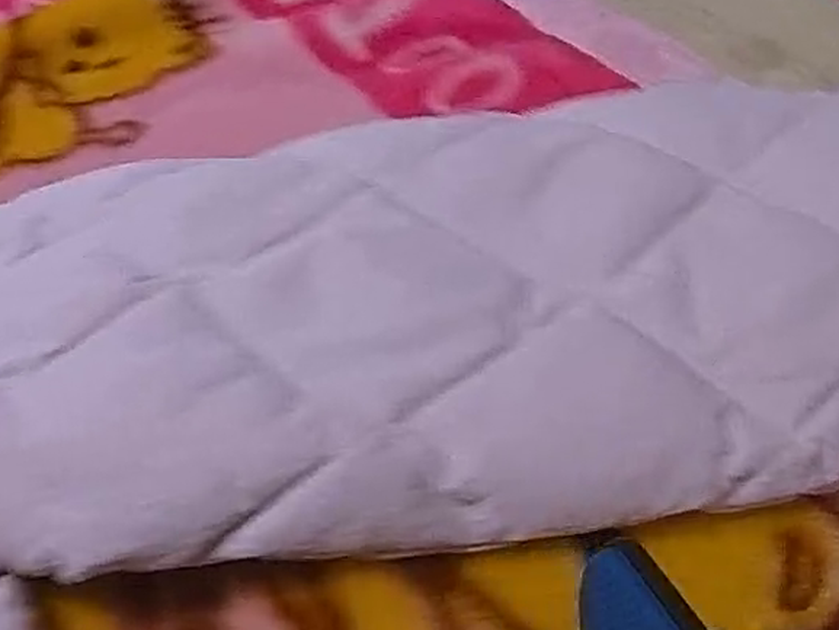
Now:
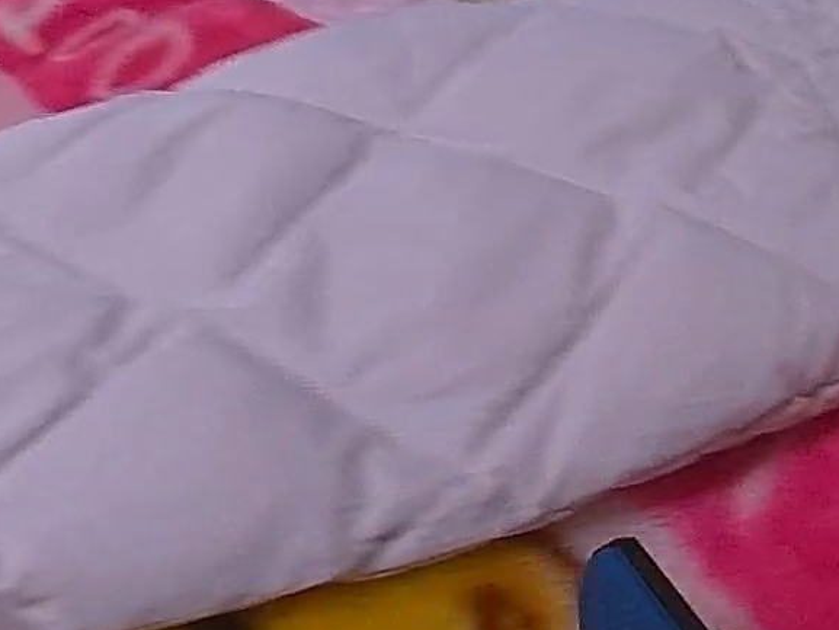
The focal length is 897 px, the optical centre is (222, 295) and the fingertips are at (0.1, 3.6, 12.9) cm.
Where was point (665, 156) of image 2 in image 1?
out of view
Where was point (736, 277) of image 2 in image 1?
out of view
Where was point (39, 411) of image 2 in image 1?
[475, 352]
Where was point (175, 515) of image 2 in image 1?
[593, 443]
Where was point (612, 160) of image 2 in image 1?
out of view
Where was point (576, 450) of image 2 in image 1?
out of view
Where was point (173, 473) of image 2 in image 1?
[591, 411]
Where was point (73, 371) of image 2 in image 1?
[500, 325]
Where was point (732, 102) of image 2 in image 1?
out of view
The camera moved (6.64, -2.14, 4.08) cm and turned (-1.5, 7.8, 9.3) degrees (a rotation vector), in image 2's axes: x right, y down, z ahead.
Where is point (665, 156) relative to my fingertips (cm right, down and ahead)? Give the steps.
Same point in image 1: out of view, so can't triangulate
Depth by eye ≈ 16.6 cm
Right of the camera ≈ 9.1 cm
Down from the camera ≈ -2.8 cm
From the fingertips = (right, down, depth) - fingertips = (9.1, -2.8, 16.6) - (0.1, 3.6, 12.9) = (9.0, -6.4, 3.7) cm
Between the fingers? no
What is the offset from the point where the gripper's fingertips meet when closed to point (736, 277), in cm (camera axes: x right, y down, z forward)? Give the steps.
Same point in image 1: out of view, so can't triangulate
Depth by eye ≈ 14.6 cm
Right of the camera ≈ 9.5 cm
Down from the camera ≈ -0.3 cm
From the fingertips = (right, down, depth) - fingertips = (9.5, -0.3, 14.6) - (0.1, 3.6, 12.9) = (9.4, -3.9, 1.7) cm
Between the fingers? no
